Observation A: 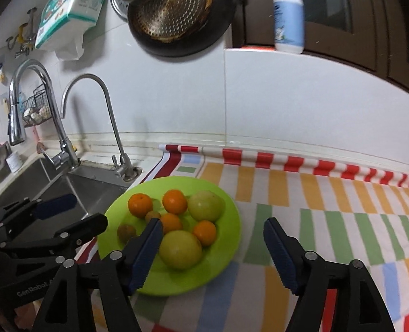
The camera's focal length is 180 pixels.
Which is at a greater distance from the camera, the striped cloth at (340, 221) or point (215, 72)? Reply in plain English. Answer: As for the striped cloth at (340, 221) and point (215, 72), the farther away is point (215, 72).
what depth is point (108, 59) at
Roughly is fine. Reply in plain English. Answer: Along the camera's viewing axis, point (108, 59) is 35 centimetres out.
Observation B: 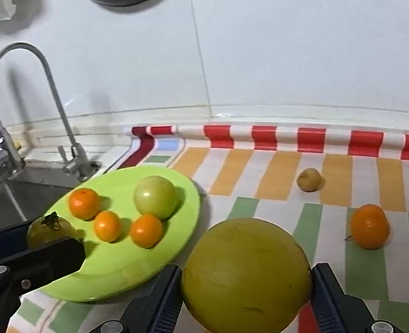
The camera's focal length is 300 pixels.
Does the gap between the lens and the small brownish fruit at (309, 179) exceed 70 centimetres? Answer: No.
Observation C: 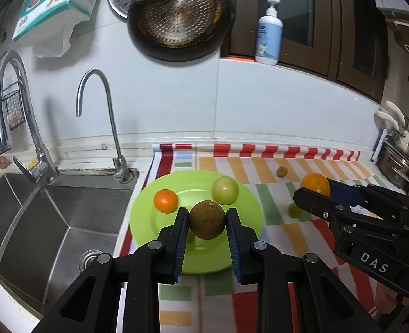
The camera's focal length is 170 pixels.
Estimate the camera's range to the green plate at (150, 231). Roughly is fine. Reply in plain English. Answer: The range from the camera to the green plate at (150, 231) is 24 centimetres.
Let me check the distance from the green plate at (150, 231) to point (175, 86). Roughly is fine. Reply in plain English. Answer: The direct distance between the green plate at (150, 231) and point (175, 86) works out to 31 centimetres.
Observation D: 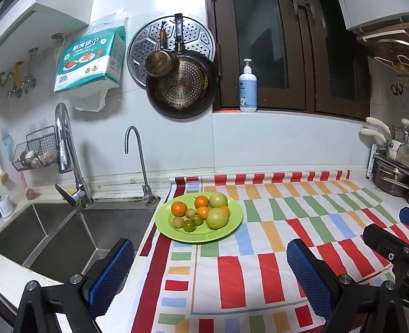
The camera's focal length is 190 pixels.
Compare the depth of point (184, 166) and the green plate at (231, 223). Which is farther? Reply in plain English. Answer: For point (184, 166) versus the green plate at (231, 223), the deeper object is point (184, 166).
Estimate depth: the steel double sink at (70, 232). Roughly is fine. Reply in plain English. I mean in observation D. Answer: The steel double sink at (70, 232) is at a depth of 49 centimetres.
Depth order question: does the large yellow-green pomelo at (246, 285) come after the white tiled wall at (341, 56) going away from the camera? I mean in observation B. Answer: No.
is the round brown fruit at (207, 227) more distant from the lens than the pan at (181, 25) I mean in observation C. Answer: No.
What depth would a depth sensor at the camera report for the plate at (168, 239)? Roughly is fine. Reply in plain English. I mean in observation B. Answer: The distance between the lens and the plate at (168, 239) is 30 centimetres.
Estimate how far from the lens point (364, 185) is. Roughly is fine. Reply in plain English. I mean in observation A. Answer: Seen from the camera, point (364, 185) lies at a depth of 28 centimetres.
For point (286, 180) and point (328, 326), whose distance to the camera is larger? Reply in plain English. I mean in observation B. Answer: Of point (286, 180) and point (328, 326), the one farther from the camera is point (286, 180).
